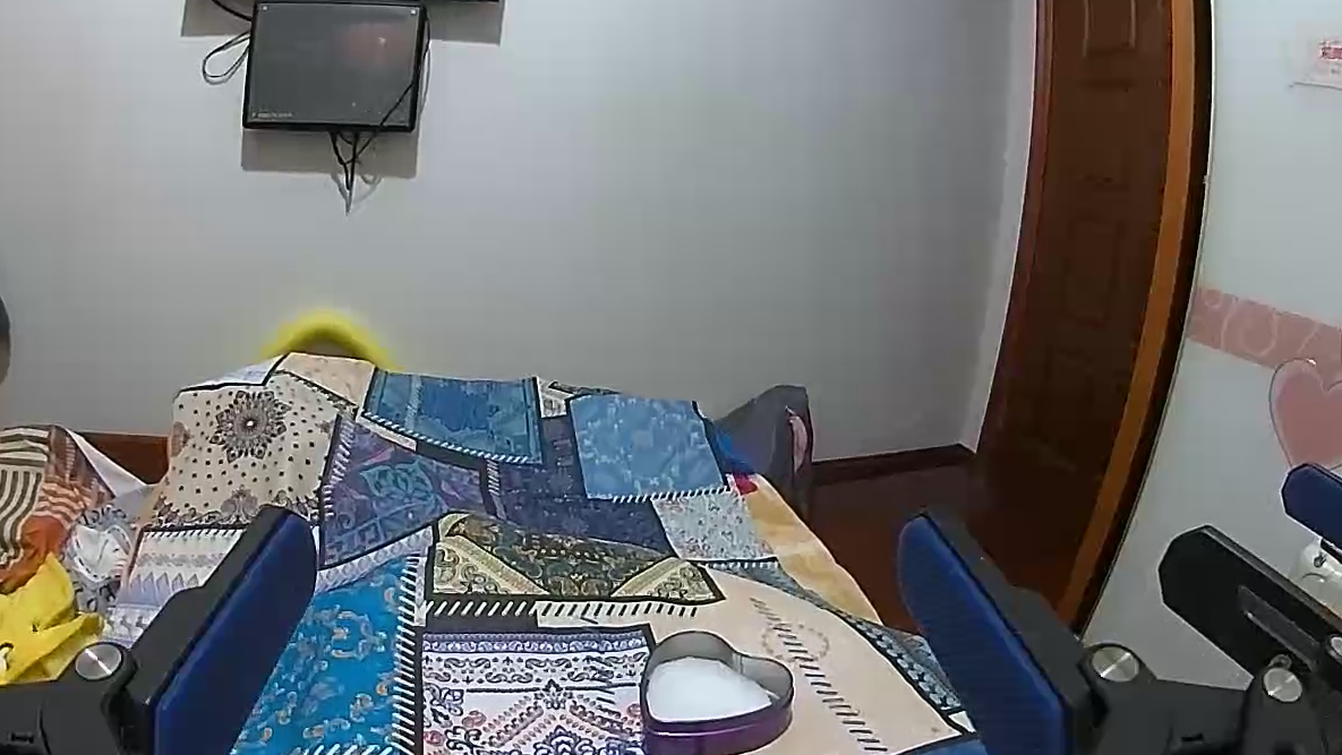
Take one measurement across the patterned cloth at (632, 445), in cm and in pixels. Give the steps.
Physical size ≈ 18.9 cm
Endpoints: (576, 449), (707, 440)
Apparent size = sqrt((707 - 576)^2 + (449 - 440)^2) = 131 px
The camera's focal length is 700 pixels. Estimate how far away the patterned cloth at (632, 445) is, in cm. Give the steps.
Distance = focal length * physical size / apparent size = 700 * 18.9 / 131 = 101.0 cm
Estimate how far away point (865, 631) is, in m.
0.50
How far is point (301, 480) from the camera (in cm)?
67.9
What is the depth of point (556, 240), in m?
1.67
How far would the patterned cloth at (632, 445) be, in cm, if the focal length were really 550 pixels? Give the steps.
Distance = focal length * physical size / apparent size = 550 * 18.9 / 131 = 79.4 cm
